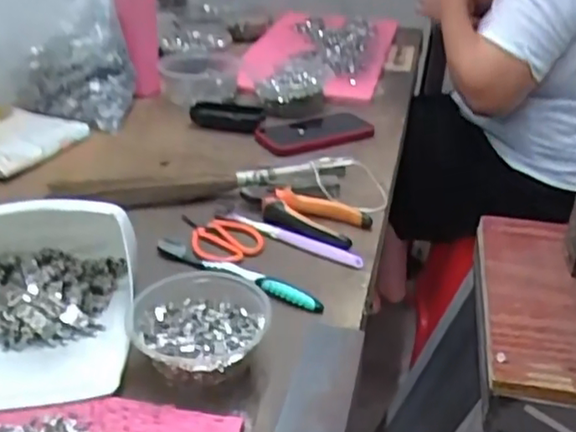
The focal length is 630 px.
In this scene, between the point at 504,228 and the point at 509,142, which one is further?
the point at 509,142

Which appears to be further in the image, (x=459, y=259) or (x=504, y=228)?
(x=459, y=259)

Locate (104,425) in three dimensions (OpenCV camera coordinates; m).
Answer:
(-0.126, 0.144, 0.439)

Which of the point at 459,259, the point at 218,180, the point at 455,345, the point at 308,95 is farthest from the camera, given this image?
the point at 459,259

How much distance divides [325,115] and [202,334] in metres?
0.571

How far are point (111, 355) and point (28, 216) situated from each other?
141 mm

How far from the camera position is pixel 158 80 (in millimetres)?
1010

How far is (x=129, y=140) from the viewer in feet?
2.996

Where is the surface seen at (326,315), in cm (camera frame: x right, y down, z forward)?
(3.4, 8.8, 55.9)

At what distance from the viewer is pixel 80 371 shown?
0.485m

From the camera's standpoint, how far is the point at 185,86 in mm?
1011

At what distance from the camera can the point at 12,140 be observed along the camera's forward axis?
823 millimetres

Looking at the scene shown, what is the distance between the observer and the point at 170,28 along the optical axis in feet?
4.190

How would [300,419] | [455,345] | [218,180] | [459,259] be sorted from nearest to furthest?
[300,419] → [218,180] → [455,345] → [459,259]

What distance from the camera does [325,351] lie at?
20.49 inches

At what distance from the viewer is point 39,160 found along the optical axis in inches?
31.45

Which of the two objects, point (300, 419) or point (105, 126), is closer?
point (300, 419)

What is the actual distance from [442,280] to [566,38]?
23.75 inches

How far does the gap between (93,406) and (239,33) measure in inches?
42.24

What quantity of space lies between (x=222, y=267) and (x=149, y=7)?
21.96 inches

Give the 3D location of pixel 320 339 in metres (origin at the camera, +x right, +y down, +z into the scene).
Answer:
(0.027, 0.104, 0.533)

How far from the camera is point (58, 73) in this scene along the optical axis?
0.930 m

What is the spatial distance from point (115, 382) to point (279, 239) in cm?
25.1
